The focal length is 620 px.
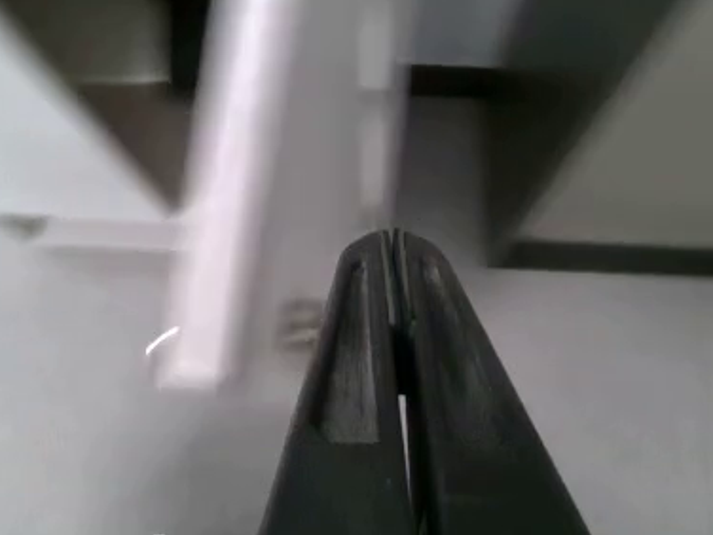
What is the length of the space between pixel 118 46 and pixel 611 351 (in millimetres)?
790

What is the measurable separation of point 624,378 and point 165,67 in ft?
2.543

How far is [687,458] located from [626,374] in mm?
156

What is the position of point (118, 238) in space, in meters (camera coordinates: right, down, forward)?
(-0.379, -0.046, 0.978)

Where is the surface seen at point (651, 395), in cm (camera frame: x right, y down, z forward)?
(44.9, 19.6, 94.7)

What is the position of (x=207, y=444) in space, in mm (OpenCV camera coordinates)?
(-231, 273, 941)

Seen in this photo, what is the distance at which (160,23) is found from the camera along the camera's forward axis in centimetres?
64.3

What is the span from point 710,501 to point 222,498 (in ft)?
2.421

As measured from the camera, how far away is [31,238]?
0.992 meters

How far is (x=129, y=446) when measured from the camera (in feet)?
3.095

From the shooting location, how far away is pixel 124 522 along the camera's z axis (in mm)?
929

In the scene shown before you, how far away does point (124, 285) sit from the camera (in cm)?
96.8

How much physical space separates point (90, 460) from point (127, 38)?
0.639 meters

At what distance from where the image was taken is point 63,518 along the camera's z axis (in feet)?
3.062

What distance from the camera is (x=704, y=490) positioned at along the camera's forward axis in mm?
931

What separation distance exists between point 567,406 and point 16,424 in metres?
0.856

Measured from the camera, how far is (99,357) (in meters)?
0.955

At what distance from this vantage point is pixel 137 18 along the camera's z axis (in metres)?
0.642
